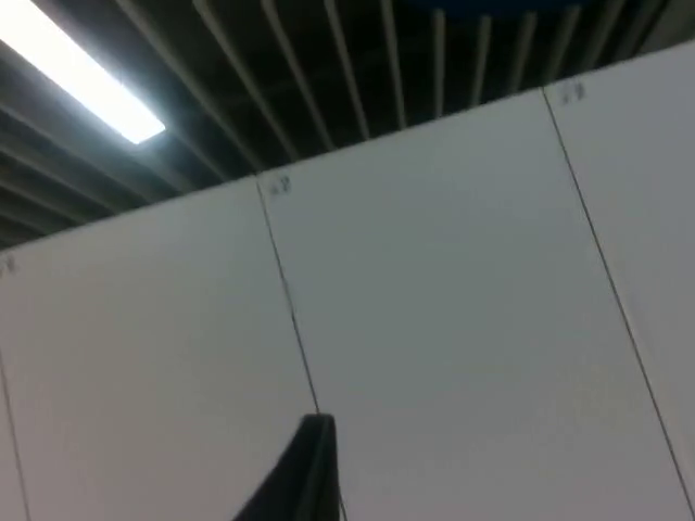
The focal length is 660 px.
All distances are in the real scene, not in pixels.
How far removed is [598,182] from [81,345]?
71.5 cm

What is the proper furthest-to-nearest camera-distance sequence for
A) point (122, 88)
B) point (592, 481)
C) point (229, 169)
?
point (229, 169)
point (122, 88)
point (592, 481)

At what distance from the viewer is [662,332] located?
0.799 meters

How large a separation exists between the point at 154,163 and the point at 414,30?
4.308 feet

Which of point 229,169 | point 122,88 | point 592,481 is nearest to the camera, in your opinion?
point 592,481

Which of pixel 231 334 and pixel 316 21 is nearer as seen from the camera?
pixel 231 334

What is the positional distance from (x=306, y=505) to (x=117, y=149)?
3122 mm

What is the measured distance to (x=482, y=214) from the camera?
0.859 meters

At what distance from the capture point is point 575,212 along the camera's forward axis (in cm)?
84.3

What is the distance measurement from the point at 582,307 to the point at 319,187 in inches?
14.63

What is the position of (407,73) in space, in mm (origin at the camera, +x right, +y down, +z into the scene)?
(242, -861, 2882)

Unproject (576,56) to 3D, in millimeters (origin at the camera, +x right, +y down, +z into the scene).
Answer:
(919, -884, 2751)

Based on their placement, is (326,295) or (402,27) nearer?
(326,295)

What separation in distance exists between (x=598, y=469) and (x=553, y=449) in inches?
2.11

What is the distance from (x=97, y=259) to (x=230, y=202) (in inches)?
8.07

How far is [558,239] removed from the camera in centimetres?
83.9

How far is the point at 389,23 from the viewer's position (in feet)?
7.964

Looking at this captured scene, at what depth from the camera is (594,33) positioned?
250.4 centimetres

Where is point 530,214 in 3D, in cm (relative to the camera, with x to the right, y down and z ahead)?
(22.8, -7.4, 85.1)

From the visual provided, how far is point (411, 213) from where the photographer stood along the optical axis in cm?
87.3

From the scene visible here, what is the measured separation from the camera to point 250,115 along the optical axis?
3015 millimetres

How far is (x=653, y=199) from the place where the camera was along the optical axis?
2.733ft
